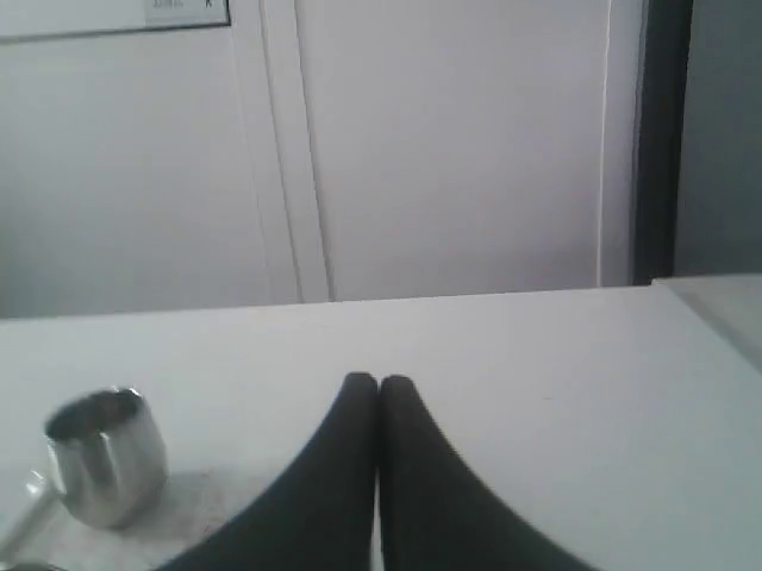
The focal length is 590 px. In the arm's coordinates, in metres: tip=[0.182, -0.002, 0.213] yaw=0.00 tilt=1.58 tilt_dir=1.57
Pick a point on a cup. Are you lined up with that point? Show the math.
Cup: pixel (106, 471)
Where the gripper would land if lowered straight down: below the picture
Error right in the picture ≈ -0.209 m
Error up in the picture ≈ 0.228 m
Picture right, in the arm's axes = (cos(yaw), sin(yaw)) = (cos(0.00), sin(0.00)) = (1.000, 0.000)
Picture up, in the arm's axes = (-sin(yaw), cos(yaw)) = (0.000, 1.000)
Move = error right × picture right + error up × picture up = -0.209 × (1.000, 0.000) + 0.228 × (0.000, 1.000) = (-0.209, 0.228) m
Target = tip + move = (0.182, -0.002) + (-0.209, 0.228) = (-0.027, 0.226) m
Length of the move = √((-0.209)² + 0.228²) = 0.309 m
Lined up (within 0.02 m)? 0.309 ≥ 0.02, so no
